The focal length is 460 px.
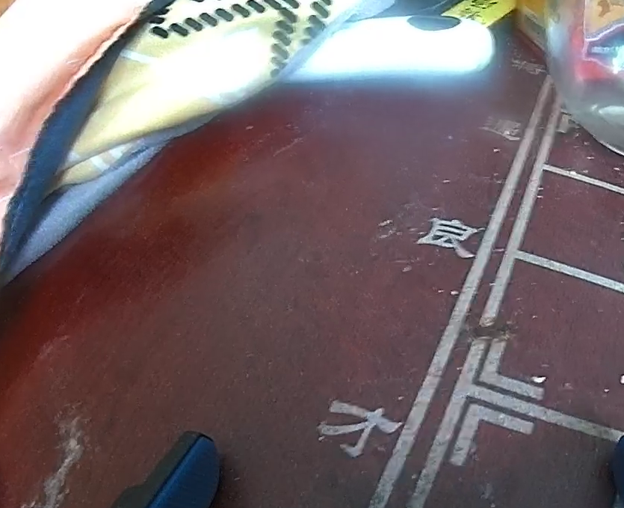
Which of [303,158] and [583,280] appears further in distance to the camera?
[303,158]

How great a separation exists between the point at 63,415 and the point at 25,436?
0.019 meters

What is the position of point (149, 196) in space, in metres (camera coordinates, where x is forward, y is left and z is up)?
(0.194, 0.072, 0.026)

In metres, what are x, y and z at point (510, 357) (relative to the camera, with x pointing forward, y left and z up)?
(0.115, -0.053, -0.027)

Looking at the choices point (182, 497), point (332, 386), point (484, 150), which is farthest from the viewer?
point (484, 150)

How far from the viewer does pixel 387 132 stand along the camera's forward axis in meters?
0.193

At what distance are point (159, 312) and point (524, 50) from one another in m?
0.241

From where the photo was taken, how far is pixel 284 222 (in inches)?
6.53

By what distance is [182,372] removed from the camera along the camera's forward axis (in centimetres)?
13.3

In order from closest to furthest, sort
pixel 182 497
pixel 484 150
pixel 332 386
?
1. pixel 182 497
2. pixel 332 386
3. pixel 484 150

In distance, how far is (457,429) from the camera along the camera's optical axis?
0.344 feet

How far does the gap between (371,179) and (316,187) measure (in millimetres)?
21

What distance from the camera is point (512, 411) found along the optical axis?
10.5 centimetres

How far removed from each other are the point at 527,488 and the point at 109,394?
0.125 m

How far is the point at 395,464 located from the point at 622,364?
70 mm

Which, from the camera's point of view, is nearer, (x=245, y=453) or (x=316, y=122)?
(x=245, y=453)

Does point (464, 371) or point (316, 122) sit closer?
point (464, 371)

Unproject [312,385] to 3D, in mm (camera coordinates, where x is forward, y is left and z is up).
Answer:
(122, 1, -35)

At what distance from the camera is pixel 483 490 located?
93 mm

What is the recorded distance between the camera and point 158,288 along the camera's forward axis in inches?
6.17

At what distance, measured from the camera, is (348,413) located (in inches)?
4.48

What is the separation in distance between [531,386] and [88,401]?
0.443ft

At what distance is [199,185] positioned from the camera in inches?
7.54
